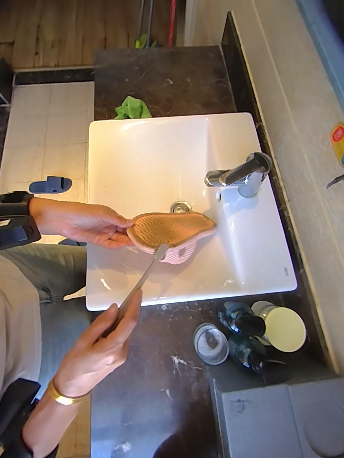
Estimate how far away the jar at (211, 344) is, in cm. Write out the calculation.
Endpoints: (210, 323), (210, 365)
Physical span: about 9.7 cm
Apparent span = 365 - 323 = 42 px
Focal length: about 190 px
Depth = focal length * physical span / apparent span = 190 * 9.7 / 42 = 43.9 cm
